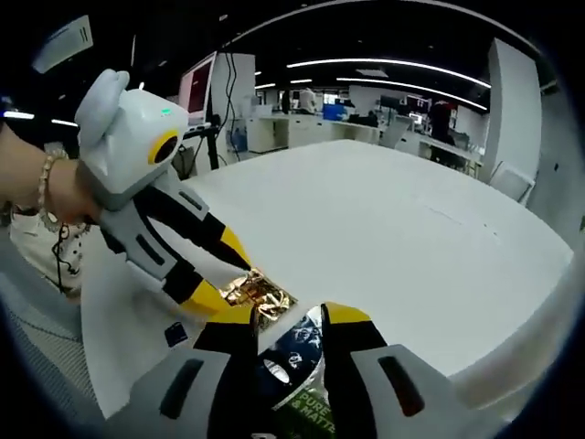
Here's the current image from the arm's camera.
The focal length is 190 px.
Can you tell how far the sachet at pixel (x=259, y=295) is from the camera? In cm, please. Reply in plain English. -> Seen from the camera, the sachet at pixel (x=259, y=295) lies at a depth of 17.7 cm.
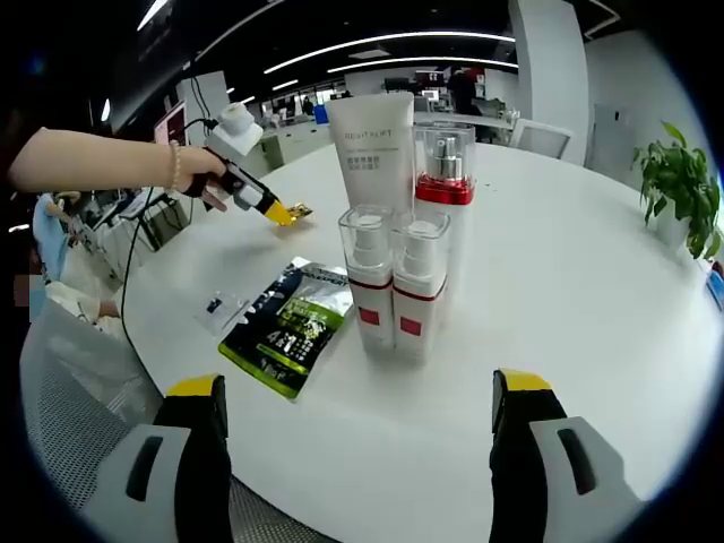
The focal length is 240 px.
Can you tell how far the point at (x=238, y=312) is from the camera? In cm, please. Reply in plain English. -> Seen from the camera, the point at (x=238, y=312) lies at a depth of 26.1 cm.
